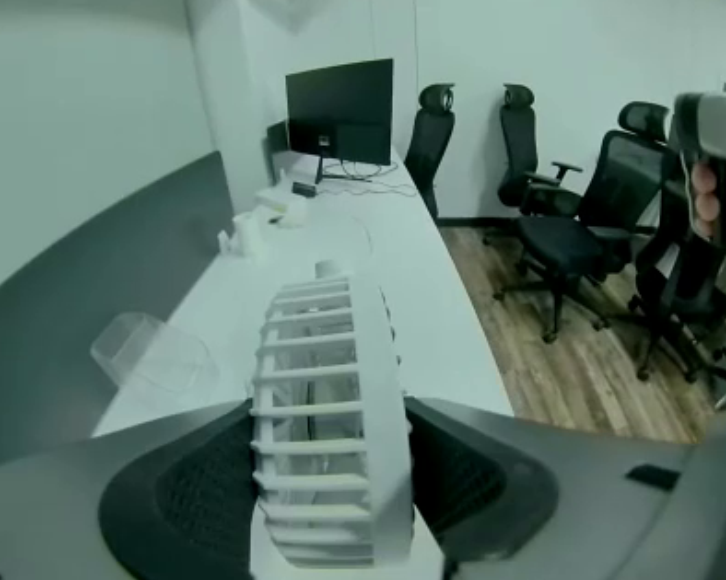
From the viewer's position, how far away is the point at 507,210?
227.1 cm

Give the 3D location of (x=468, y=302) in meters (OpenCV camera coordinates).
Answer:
(0.205, 0.027, 0.532)

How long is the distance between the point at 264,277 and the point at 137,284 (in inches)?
10.52

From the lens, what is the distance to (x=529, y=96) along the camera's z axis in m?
1.552

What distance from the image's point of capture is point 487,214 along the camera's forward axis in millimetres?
2293

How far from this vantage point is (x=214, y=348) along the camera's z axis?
43.1 cm

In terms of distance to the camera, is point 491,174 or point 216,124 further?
point 491,174

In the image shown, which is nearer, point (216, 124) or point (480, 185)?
point (216, 124)

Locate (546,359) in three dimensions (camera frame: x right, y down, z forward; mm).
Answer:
(917, 359, 1284)

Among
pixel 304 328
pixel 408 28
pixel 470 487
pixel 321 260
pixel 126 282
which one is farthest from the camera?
pixel 408 28

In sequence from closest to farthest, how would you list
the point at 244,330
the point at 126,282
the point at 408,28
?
the point at 126,282 < the point at 244,330 < the point at 408,28

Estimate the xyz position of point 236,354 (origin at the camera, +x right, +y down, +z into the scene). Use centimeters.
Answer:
(-20.5, 11.0, 42.7)

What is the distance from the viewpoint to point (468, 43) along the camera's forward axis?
58.50 inches

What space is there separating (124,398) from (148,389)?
87 mm

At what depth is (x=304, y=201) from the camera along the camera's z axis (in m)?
0.908

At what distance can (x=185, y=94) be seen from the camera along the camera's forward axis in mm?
726

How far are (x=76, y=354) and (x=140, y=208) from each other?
0.826 feet

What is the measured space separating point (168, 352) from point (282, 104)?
1.380 m

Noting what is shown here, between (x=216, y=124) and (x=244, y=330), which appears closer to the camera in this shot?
(x=244, y=330)

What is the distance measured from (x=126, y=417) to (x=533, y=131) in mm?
2500

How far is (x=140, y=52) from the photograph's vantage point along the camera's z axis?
1.579 feet

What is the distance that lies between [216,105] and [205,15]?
0.363m

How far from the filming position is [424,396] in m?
0.383
